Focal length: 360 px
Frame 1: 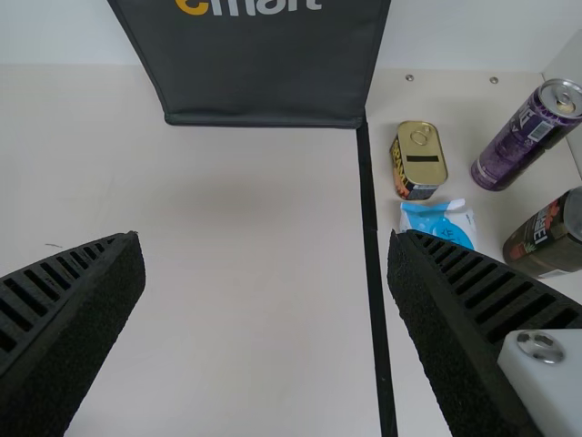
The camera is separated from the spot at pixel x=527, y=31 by 53.6 cm.
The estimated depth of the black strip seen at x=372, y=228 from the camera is 47.4 cm.
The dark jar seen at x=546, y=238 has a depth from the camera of 37.6 cm.
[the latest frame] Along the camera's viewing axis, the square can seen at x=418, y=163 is 46.1 cm out.
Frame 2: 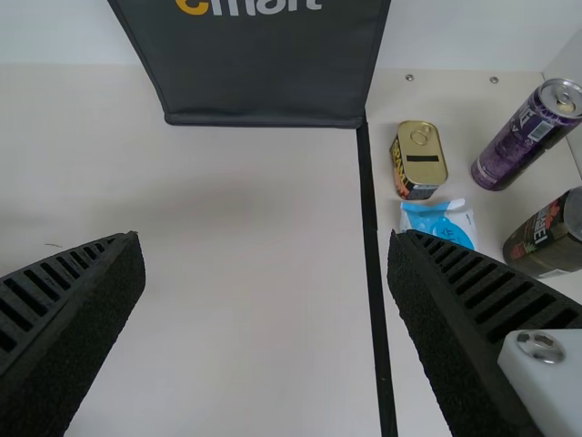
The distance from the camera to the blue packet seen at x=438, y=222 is 42.1 cm.
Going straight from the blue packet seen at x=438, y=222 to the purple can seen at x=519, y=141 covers 13.2 cm.
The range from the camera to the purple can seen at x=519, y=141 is 41.2 cm.
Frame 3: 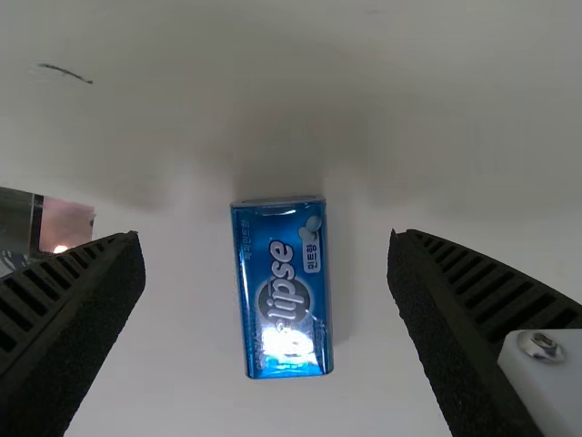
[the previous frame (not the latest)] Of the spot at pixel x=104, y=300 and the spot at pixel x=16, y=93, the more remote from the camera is the spot at pixel x=16, y=93.
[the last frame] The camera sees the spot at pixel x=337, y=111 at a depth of 16.0 cm.
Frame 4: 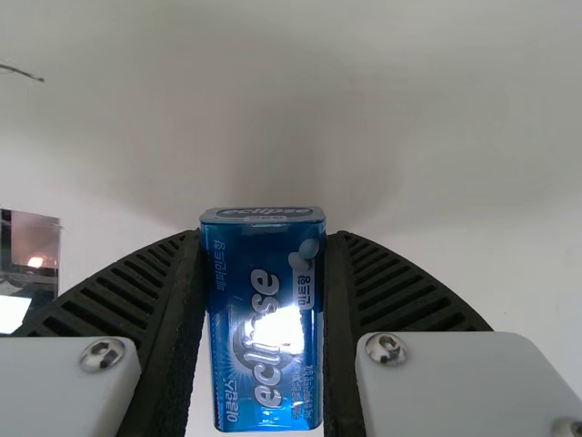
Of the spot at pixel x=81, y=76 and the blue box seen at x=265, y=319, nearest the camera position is the blue box seen at x=265, y=319.
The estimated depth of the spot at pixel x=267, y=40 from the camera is 13.9 cm.
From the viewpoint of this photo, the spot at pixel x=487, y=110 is 14.7 cm away.
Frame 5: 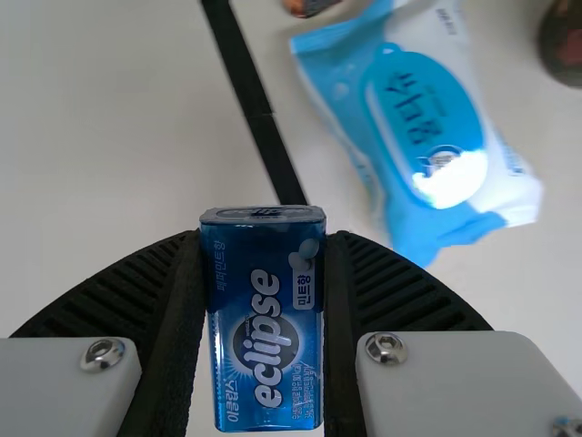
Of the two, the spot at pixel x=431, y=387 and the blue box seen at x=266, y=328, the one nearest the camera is the spot at pixel x=431, y=387.
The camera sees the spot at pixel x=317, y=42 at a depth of 19.2 cm.
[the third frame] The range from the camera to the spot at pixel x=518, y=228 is 16.9 cm.
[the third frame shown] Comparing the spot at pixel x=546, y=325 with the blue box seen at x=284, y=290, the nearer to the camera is the spot at pixel x=546, y=325.
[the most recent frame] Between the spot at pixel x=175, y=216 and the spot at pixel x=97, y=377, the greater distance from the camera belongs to the spot at pixel x=175, y=216.
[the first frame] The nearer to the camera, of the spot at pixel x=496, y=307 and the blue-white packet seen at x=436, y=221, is the spot at pixel x=496, y=307.
